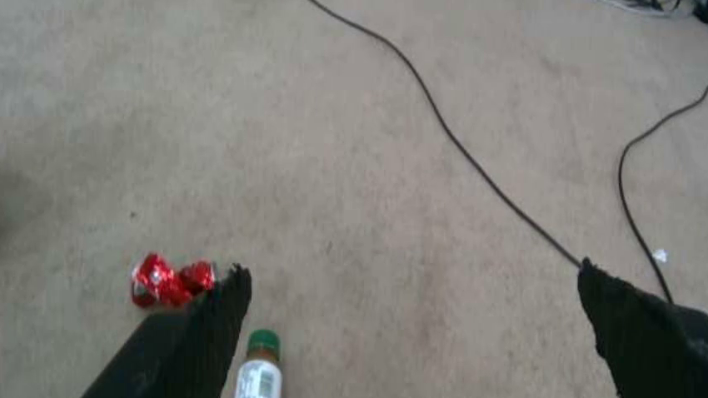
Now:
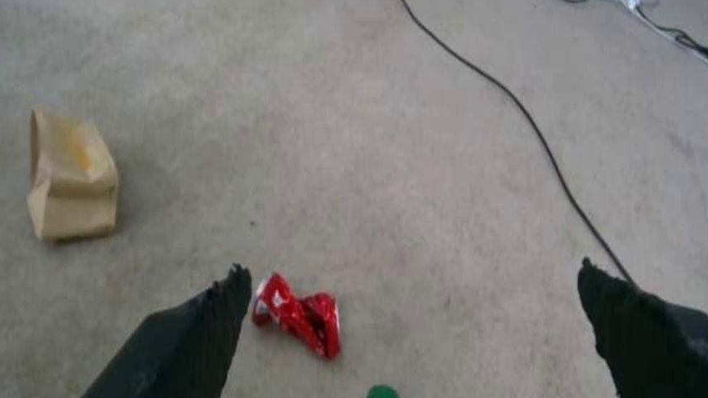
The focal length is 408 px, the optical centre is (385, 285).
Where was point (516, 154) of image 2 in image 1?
[395, 100]
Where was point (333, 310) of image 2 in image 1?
[209, 274]
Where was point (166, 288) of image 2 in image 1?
[43, 293]
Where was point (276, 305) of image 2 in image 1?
[154, 282]
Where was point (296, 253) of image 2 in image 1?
[178, 233]
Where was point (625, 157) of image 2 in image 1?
[498, 85]
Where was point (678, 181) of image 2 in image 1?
[546, 97]
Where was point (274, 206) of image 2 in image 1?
[154, 194]
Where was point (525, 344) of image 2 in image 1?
[402, 268]
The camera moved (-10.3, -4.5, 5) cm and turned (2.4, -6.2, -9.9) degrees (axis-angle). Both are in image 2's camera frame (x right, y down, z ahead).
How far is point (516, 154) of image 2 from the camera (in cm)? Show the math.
Match in image 1: (395, 100)
Lens distortion: small, but non-square pixels can throw off triangulation
Depth by eye ≈ 84.6 cm
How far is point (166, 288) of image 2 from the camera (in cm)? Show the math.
Match in image 1: (43, 293)
Lens distortion: small
With the camera's turn undone = (43, 293) rotated by (-2.4, 6.2, 9.9) degrees = (114, 258)
Disparity in x = 114 - 166 = -52 px
Pixels from centre = 114 - 385 = -271 px
Depth = (focal length × move right - pixels from centre × move ahead) / disparity = (408 × (-10.3) - (-271) × 5) / (-52) = (-4202.4 - (-1355)) / (-52) = -2847.4 / (-52) = 54.8 cm
